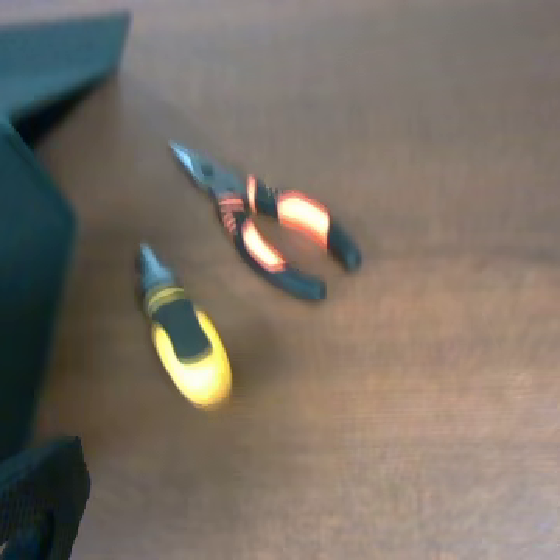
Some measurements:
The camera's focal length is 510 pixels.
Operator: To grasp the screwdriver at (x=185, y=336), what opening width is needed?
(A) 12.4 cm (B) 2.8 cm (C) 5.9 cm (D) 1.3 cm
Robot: B
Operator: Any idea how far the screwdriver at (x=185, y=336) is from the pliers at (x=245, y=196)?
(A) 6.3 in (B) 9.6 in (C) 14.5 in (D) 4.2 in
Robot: D
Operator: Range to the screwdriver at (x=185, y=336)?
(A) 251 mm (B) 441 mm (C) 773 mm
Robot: A
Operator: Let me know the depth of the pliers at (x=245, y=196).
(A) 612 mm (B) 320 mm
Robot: B
